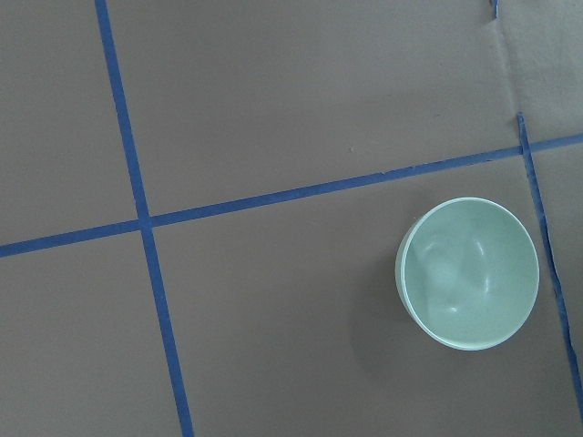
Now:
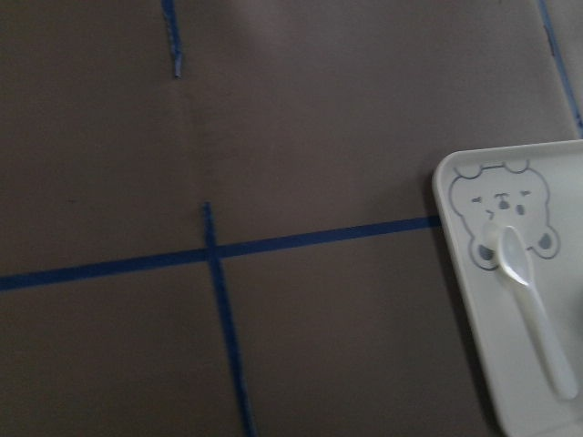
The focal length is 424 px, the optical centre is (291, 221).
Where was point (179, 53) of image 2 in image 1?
out of view
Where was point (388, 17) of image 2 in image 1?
out of view
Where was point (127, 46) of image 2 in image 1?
out of view
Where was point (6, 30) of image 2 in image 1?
out of view
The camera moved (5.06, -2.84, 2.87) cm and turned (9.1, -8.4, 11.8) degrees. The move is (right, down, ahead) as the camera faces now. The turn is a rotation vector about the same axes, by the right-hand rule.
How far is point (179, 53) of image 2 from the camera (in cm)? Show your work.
Same point in image 1: out of view, so can't triangulate
Depth ≈ 38.7 cm
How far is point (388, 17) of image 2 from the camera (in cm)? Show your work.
Same point in image 1: out of view, so can't triangulate
Depth ≈ 44.0 cm
